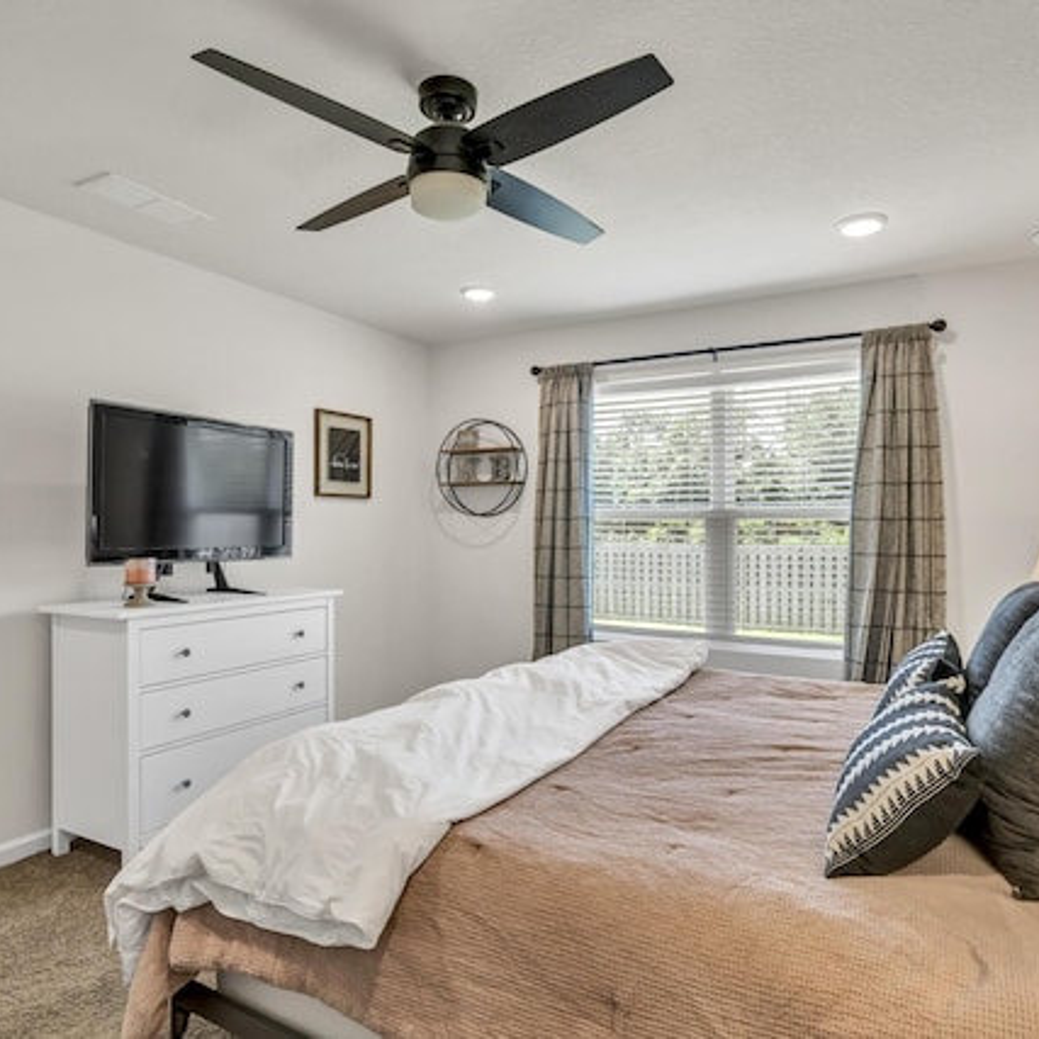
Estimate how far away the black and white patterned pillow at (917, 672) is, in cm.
194.3
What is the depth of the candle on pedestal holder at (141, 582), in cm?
288.1
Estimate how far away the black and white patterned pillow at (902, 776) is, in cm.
125.4
